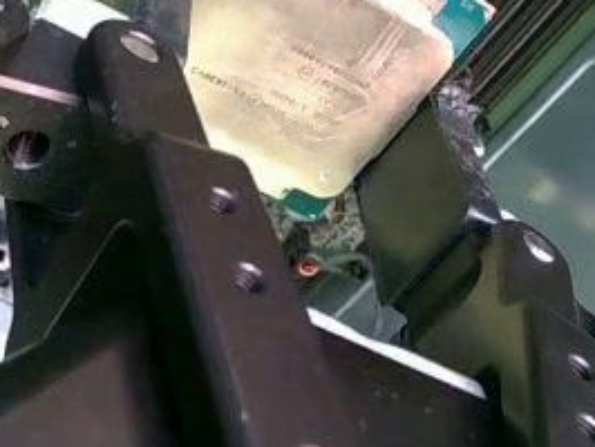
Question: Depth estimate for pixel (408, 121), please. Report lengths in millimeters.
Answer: 153

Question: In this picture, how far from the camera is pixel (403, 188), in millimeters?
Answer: 148

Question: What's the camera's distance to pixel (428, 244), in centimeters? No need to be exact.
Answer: 14

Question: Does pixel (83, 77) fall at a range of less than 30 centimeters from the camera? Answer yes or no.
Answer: Yes.

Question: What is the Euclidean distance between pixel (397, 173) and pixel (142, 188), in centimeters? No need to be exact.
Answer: 7

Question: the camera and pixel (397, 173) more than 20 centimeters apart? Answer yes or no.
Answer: No.

